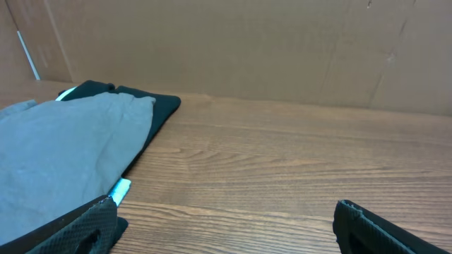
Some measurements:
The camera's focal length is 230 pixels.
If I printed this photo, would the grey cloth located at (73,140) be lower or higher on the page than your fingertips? Higher
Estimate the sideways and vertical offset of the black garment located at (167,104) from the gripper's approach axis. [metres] Left: 0.132 m, down: 0.104 m
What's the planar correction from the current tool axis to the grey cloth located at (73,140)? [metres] Left: 0.210 m, down: 0.081 m
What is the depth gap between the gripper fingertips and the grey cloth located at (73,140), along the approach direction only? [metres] 0.200 m
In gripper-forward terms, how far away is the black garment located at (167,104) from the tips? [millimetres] 404 mm
